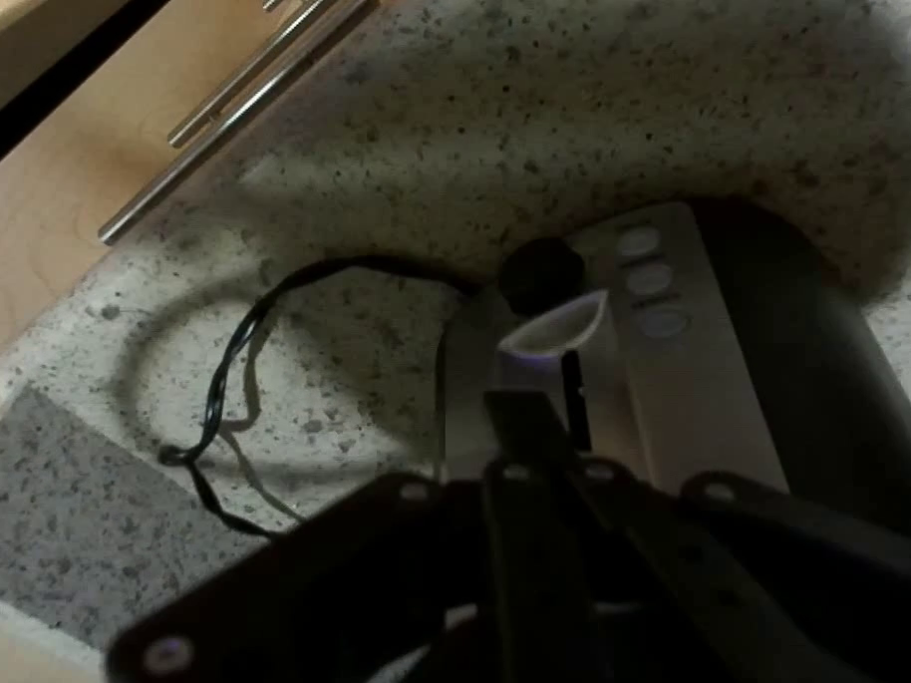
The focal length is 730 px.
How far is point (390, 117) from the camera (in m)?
0.260
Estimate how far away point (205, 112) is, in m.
0.484
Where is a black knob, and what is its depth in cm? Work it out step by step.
Pixel: (540, 272)
Endpoints: (501, 295), (579, 255)
Size in pixels = √((579 - 501)² + (295 - 255)²) = 88 px
Actual size ≈ 2.9 cm
Depth = focal length × actual size / size in pixels = 730 × 2.9 / 88 = 24.1 cm
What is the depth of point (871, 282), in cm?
28.6
